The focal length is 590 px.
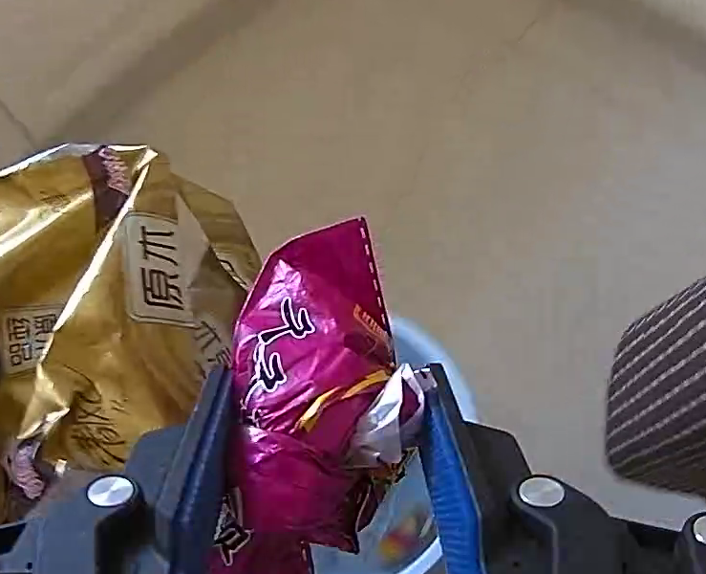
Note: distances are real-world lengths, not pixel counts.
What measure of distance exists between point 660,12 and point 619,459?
76.4 centimetres

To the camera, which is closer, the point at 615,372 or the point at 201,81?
the point at 615,372

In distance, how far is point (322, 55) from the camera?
3.272ft

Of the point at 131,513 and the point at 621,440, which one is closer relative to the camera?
the point at 131,513

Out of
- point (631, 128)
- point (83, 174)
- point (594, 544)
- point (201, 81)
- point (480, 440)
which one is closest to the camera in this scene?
point (594, 544)

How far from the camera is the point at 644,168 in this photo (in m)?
0.768

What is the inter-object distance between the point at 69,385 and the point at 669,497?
2.173 ft

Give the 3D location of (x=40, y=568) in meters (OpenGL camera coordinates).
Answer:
(-0.038, -0.036, -0.060)

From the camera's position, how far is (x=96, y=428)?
0.426 ft

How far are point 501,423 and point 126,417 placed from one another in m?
0.594

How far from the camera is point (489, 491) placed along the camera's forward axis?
83 mm

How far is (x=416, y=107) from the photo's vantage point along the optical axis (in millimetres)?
900

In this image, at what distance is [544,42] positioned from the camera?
35.82 inches

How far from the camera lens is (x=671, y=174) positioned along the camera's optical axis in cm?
75.4

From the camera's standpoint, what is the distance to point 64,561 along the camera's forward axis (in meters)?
0.062

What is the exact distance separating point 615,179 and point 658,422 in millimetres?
543

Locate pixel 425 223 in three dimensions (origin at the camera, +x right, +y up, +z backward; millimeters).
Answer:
(100, 87, -804)

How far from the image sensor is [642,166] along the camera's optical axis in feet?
2.527

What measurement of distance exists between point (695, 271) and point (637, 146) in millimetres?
213

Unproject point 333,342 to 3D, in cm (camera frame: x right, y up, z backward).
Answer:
(-0.4, -1.1, -11.9)

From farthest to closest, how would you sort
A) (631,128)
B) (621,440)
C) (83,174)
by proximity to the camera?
(631,128)
(621,440)
(83,174)

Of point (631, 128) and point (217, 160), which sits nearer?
point (631, 128)
